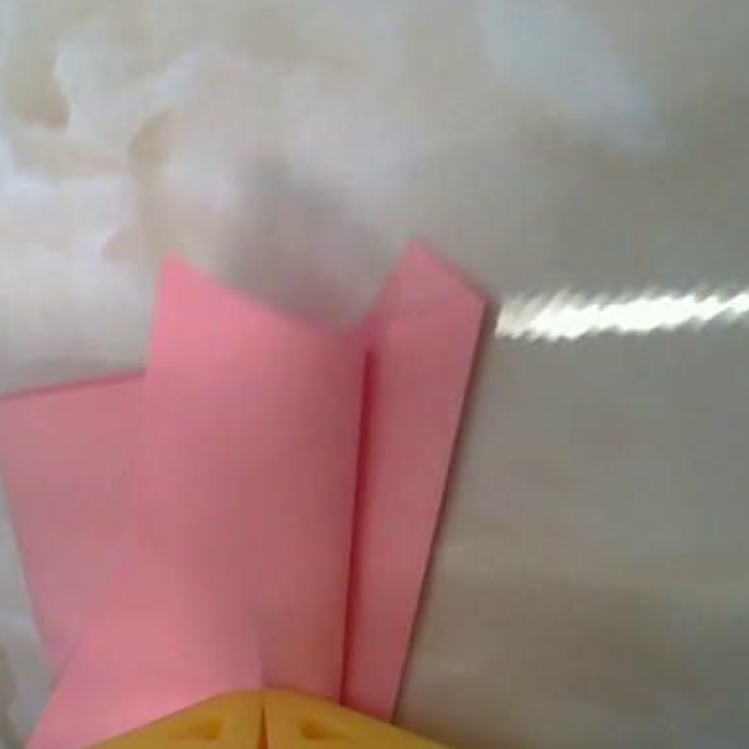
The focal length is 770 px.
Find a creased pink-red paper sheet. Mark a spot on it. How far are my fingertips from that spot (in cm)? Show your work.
Where the fingertips would meet: pixel (267, 725), depth ≈ 9.3 cm
Creased pink-red paper sheet: pixel (226, 507), depth ≈ 8.8 cm
Forward = object depth − fingertip depth = 8.8 − 9.3 = -0.5 cm
Right of the fingertips ≈ -0.5 cm
Down from the fingertips ≈ -2.7 cm
Distance = √(forward² + right² + down²) = √((-0.5)² + (-0.5)² + (-2.7)²) = 2.8 cm
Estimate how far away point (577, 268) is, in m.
0.062
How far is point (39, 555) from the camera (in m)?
0.121
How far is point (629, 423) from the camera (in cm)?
6.3
